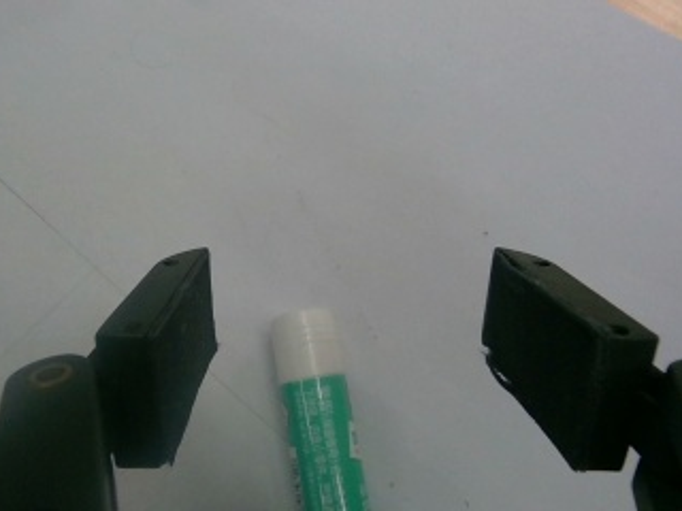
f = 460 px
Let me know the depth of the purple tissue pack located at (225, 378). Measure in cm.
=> No purple tissue pack visible.
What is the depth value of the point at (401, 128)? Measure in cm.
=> 24.2
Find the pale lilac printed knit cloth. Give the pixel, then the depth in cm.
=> Not in frame.
